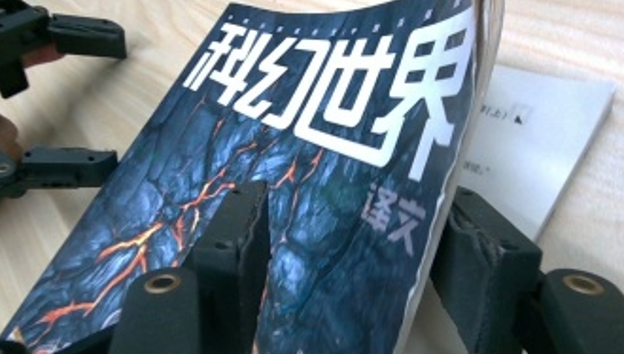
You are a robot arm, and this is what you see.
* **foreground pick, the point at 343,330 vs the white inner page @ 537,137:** The point at 343,330
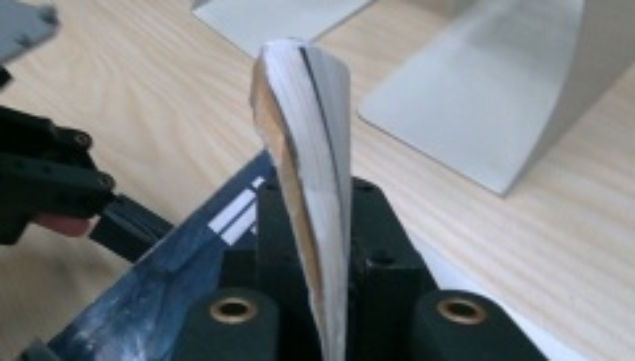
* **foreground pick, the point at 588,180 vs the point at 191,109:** The point at 588,180
